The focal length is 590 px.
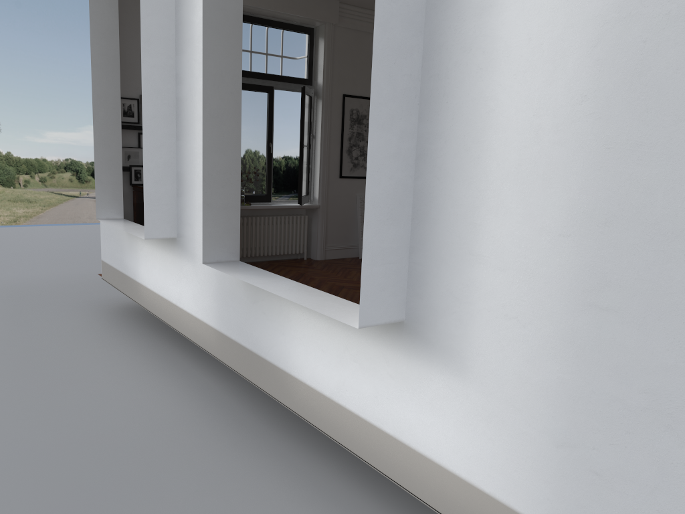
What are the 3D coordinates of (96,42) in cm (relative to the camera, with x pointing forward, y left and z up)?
(628, 260, 241)

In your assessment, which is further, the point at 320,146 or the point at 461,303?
the point at 320,146

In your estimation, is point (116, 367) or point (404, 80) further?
point (116, 367)

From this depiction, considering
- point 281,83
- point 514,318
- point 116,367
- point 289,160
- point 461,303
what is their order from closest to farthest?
point 514,318, point 461,303, point 116,367, point 281,83, point 289,160

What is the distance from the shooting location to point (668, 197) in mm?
1933

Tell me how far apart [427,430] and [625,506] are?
3.29ft

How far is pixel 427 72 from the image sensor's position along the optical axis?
2.76 m

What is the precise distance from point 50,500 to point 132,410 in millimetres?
1284

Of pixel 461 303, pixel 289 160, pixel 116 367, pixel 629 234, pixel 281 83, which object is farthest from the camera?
pixel 289 160

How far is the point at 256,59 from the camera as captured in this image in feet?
28.8

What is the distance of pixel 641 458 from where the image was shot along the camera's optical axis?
2072 mm

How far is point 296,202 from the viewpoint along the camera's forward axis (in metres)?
9.60

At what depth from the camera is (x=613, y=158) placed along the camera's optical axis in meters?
2.07

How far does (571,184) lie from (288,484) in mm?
2630

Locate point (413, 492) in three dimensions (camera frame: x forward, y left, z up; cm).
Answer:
(307, -37, -115)

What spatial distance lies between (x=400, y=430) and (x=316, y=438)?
1507mm

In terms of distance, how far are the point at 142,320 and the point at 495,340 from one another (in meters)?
5.66

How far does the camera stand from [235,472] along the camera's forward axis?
3.94 metres

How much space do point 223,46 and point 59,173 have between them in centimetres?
738

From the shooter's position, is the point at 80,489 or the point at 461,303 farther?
the point at 80,489

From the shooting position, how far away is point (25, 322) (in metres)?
6.98

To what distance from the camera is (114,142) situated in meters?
6.56

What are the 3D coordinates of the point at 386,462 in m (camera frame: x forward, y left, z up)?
(3.22, -0.24, -1.05)
